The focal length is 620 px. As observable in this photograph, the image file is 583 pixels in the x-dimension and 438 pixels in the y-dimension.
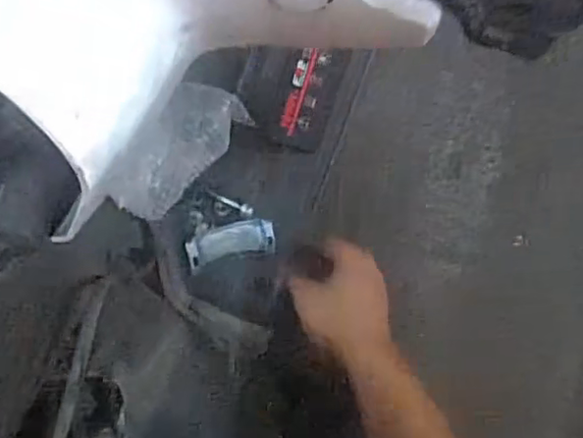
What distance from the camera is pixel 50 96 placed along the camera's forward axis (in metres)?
0.18

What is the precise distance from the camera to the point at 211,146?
1.780ft

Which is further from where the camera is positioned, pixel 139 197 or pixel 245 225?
pixel 245 225

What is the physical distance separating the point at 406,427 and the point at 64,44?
348 mm

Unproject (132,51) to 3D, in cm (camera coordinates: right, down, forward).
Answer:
(-4.9, -5.2, 19.1)

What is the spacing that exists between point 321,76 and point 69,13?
378mm

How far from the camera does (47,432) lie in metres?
0.31

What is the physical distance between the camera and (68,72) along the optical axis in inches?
7.07

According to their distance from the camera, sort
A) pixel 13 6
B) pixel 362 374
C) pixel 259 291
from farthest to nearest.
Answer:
pixel 259 291 > pixel 362 374 > pixel 13 6

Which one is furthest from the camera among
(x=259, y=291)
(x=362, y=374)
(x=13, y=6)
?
(x=259, y=291)

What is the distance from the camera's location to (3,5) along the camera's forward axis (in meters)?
0.17

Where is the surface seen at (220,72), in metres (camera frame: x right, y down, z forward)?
(-0.061, -0.126, 0.532)

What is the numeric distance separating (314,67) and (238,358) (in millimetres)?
295

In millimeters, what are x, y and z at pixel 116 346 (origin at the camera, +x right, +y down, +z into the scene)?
(-126, 92, 447)

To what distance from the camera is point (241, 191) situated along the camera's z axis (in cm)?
64.0

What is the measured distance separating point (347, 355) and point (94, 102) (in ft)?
1.07

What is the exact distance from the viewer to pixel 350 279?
49.7 centimetres

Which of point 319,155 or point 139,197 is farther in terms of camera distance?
point 319,155

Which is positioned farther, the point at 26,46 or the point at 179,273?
the point at 179,273

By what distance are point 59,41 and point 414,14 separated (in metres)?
0.11

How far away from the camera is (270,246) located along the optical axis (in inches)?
25.07

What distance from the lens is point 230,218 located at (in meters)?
0.63

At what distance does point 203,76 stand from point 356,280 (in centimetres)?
21.7
